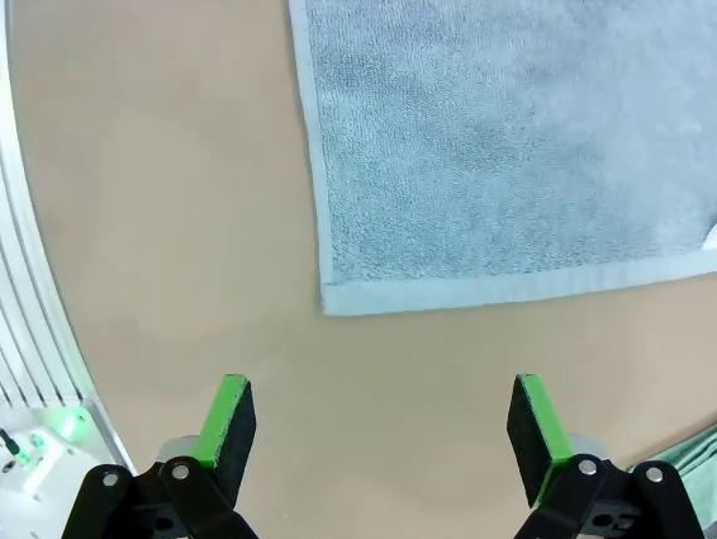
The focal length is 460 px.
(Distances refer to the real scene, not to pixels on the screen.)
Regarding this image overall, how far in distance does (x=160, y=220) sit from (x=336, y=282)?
3.96 inches

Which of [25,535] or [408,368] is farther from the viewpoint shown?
[25,535]

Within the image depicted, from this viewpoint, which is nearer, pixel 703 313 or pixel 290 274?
pixel 290 274

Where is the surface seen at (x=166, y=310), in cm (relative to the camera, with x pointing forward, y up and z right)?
(24.6, -2.3, -10.9)

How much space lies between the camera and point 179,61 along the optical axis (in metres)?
0.199

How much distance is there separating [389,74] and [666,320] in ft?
0.837

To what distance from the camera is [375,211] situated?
23.4cm

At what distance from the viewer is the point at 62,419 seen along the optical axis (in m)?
0.422

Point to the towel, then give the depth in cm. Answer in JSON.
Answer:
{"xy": [527, 123], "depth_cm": 22.3}

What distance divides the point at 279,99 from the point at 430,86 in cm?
7.4

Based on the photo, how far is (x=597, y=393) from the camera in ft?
0.972

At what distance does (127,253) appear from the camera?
9.15 inches

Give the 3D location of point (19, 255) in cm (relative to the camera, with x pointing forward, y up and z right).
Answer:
(36.3, 1.4, -33.1)

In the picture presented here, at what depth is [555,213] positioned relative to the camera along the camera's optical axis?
0.242 metres

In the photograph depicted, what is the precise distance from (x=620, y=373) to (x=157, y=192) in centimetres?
32.4

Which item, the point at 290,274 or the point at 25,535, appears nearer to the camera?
the point at 290,274

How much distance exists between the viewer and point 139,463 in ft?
0.947

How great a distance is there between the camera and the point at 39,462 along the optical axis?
1.292 feet
